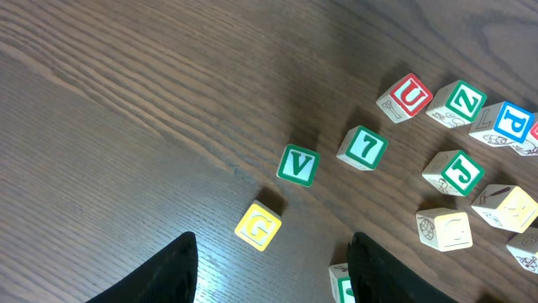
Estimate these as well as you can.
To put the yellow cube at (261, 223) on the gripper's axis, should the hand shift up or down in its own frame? Down.
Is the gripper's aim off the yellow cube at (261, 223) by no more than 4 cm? No.
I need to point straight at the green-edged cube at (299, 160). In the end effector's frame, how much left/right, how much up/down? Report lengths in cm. Right 2.5 cm, down 3.7 cm.
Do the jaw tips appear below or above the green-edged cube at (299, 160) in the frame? Below.
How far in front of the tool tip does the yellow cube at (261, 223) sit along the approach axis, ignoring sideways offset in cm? Roughly 10.8 cm.
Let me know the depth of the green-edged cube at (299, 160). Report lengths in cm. Roughly 23.3 cm.
